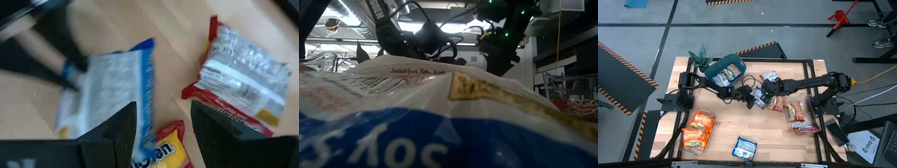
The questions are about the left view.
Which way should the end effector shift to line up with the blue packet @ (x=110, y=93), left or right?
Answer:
I'd say left.
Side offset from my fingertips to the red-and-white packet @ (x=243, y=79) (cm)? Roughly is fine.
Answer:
For the red-and-white packet @ (x=243, y=79): 9 cm to the right.
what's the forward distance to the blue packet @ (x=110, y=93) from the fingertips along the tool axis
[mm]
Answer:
78 mm in the pointing direction.
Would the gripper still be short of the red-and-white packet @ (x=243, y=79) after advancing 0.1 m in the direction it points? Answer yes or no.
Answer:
No
